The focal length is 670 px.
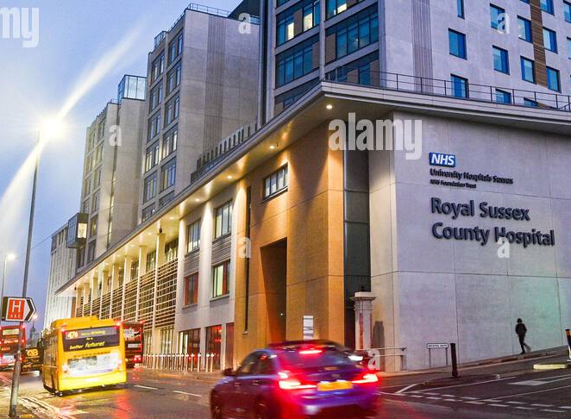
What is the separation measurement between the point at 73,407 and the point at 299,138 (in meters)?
19.1

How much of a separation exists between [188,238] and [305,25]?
19.5 meters

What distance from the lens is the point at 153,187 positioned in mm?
75958

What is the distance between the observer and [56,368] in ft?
94.7

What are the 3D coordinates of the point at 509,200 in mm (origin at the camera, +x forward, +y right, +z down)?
(32903, 11412, -457)

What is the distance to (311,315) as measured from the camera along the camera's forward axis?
3228cm

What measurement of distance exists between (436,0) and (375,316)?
23150 millimetres

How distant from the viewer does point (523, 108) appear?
108ft

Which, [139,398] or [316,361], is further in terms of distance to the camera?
[139,398]

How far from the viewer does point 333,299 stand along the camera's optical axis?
3176cm

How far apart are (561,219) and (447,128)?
26.9 ft

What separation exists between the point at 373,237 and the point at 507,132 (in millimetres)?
9305

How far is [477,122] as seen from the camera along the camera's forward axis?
33.1m

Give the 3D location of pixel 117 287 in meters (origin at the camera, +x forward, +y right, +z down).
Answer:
(81.83, -19.22, 8.96)

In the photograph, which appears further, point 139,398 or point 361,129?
point 361,129

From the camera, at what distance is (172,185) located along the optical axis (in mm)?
70188

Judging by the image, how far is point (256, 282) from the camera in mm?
39996

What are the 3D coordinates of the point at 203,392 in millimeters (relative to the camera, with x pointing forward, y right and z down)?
(25232, -2892, 6619)

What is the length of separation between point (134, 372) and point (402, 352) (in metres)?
28.1

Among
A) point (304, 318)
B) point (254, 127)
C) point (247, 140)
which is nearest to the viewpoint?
point (304, 318)

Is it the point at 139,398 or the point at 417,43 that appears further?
the point at 417,43

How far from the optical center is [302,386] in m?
11.5

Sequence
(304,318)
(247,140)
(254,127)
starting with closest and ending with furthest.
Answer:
(304,318)
(247,140)
(254,127)
